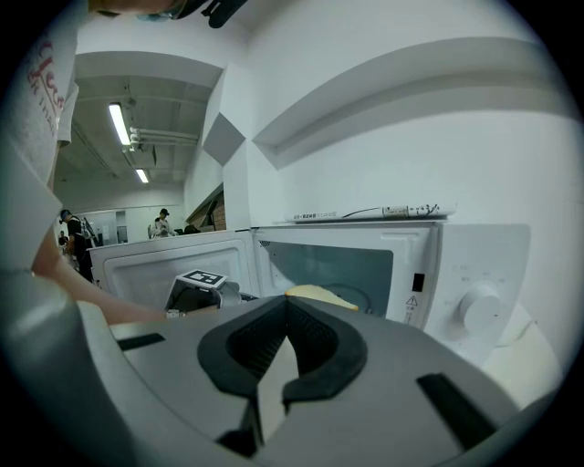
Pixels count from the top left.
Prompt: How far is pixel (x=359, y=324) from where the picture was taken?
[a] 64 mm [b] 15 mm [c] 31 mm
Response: a

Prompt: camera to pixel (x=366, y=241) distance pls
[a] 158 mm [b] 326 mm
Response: a

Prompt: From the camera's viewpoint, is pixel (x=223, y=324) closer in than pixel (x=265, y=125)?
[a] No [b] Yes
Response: b

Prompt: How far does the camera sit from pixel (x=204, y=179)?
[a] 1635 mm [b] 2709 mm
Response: a

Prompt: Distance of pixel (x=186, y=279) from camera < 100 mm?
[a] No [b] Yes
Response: a

